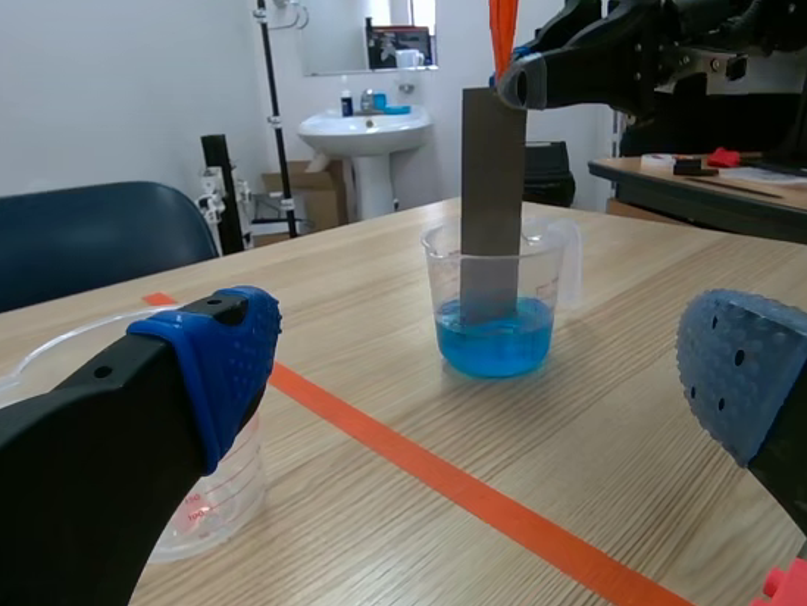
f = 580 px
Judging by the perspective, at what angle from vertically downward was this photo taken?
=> ~68°
